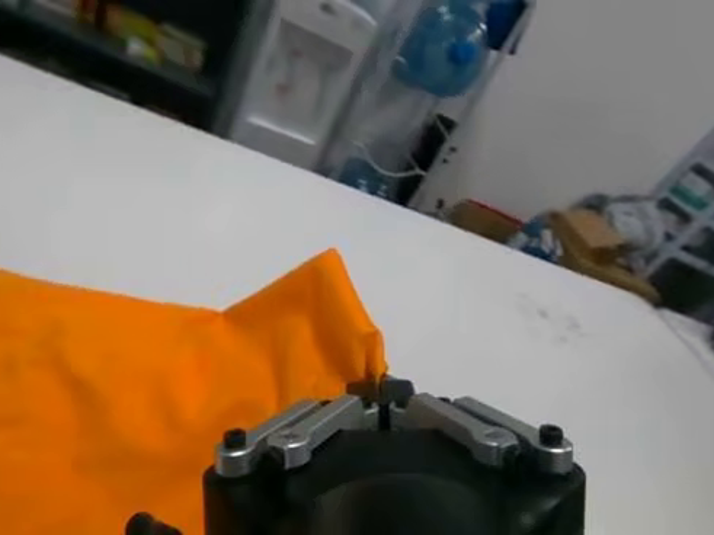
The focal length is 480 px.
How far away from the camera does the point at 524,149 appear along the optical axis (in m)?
2.202

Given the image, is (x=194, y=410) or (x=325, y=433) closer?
(x=325, y=433)

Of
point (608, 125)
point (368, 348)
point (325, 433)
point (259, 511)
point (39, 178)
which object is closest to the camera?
point (259, 511)

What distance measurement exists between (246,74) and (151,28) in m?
0.370

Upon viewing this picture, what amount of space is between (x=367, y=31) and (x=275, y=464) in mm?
1495

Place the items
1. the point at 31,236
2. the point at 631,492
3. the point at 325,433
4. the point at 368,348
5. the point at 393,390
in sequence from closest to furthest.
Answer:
the point at 325,433 < the point at 393,390 < the point at 368,348 < the point at 31,236 < the point at 631,492

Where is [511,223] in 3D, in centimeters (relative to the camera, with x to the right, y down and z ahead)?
(76.5, -22.0, 238.0)

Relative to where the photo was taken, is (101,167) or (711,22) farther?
(711,22)

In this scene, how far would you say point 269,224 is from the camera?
1.552ft

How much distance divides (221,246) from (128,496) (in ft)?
0.713

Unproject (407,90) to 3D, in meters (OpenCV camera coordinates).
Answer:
(0.206, -0.719, 1.951)

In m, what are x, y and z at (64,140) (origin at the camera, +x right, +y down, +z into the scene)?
(-0.262, -0.114, 0.424)

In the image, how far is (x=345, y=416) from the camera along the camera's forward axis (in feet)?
0.642

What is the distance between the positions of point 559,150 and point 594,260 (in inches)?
21.13

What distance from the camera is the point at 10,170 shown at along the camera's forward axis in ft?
1.196

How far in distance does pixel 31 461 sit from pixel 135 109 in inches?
15.83

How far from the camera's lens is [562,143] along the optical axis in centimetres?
221.2

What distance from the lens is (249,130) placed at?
1.555 m

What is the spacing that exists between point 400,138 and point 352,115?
0.239 metres

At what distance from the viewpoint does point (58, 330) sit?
0.274m

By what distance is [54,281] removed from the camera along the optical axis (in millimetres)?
305

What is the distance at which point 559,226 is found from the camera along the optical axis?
2303mm

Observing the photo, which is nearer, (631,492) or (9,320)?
(9,320)
